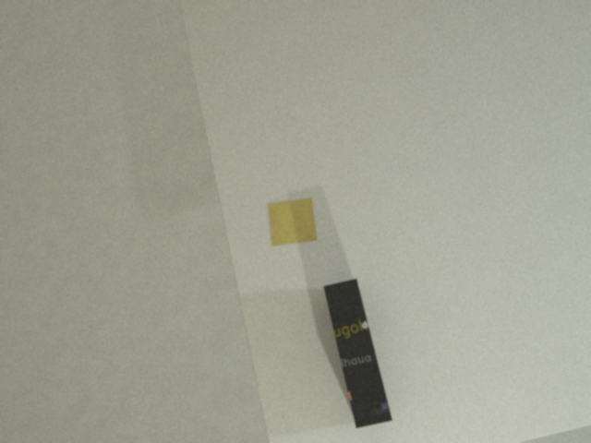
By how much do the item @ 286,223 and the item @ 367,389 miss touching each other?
9.5cm
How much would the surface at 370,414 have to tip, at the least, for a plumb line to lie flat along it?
90°
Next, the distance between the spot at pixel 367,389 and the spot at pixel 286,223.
31.3cm
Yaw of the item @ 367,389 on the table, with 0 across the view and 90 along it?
78°
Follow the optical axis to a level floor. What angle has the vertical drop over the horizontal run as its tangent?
72°
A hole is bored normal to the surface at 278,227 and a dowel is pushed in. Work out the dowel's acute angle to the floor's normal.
0°
